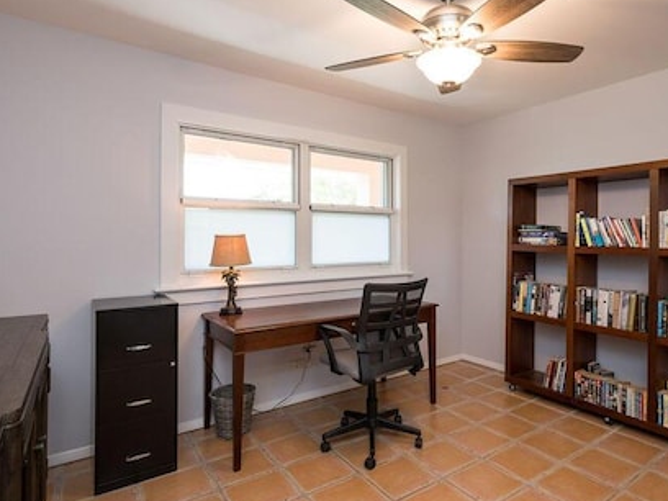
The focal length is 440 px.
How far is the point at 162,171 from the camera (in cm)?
300

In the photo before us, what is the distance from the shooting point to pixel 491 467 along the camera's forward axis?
7.88 ft

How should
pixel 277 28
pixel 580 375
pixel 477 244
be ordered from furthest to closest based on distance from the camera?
pixel 477 244 → pixel 580 375 → pixel 277 28

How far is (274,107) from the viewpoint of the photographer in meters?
3.37

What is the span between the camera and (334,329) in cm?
272

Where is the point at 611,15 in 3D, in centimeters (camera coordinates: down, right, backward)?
(-125, 147, -206)

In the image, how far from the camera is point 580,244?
2994 mm

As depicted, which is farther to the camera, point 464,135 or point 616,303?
point 464,135

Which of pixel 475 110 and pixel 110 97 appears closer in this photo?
pixel 110 97

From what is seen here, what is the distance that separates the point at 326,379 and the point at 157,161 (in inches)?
80.5

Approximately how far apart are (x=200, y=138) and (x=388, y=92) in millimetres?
1450

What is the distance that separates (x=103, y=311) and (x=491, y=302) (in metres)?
3.15

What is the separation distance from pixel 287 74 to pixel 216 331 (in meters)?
1.84

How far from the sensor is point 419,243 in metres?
4.15

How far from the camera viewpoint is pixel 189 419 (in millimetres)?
3160

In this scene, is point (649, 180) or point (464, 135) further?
point (464, 135)

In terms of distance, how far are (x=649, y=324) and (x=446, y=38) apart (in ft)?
7.21

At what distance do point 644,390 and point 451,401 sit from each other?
1347 millimetres

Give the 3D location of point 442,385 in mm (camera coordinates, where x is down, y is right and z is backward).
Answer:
(1156, 958, -3693)

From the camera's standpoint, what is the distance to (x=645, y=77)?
281 cm

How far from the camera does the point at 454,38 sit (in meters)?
1.90

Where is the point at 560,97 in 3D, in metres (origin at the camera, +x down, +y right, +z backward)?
(-1.28, 1.91, -3.36)

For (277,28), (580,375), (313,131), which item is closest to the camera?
(277,28)
